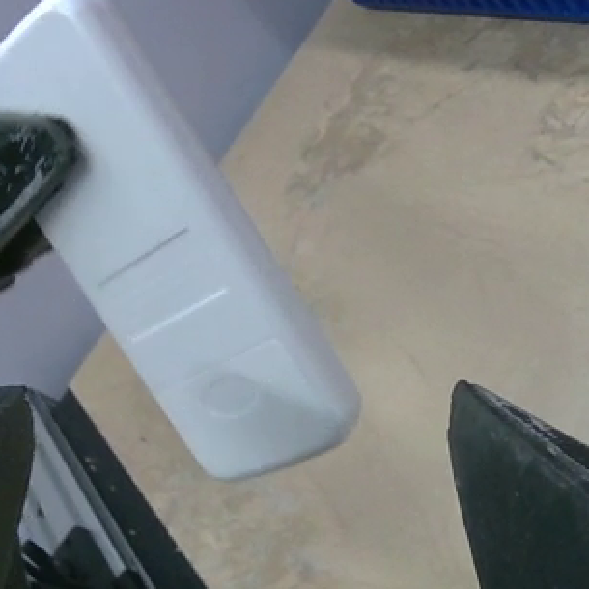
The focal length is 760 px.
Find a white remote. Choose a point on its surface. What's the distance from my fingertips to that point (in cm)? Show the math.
Where the fingertips would meet: at (237, 402), depth: about 14.9 cm
White remote: at (155, 236), depth: about 19.0 cm
Ahead = object depth - fingertip depth = 19.0 - 14.9 = 4.1 cm
Right of the fingertips: about -2.1 cm
Down from the fingertips: about -3.6 cm
Straight-line distance = sqrt(ahead^2 + right^2 + down^2) = sqrt(4.1^2 + (-2.1)^2 + (-3.6)^2) = 5.8 cm
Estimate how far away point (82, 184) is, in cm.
19.4
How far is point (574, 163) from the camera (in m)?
0.42
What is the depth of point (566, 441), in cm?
11.0
